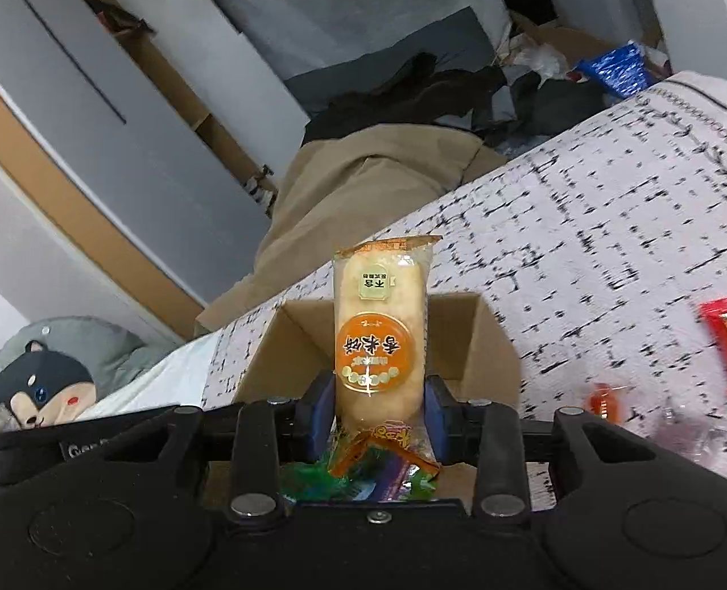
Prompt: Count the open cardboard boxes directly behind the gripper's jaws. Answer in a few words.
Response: Just one box

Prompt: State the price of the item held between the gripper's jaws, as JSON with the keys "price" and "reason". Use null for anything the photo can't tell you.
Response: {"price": null, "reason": "No price can be seen in the photo, so I can't tell."}

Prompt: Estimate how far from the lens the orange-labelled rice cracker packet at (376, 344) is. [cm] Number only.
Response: 14.0

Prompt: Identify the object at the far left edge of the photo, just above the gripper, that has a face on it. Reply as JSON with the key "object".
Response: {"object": "plush toy with a dark head and a light face"}

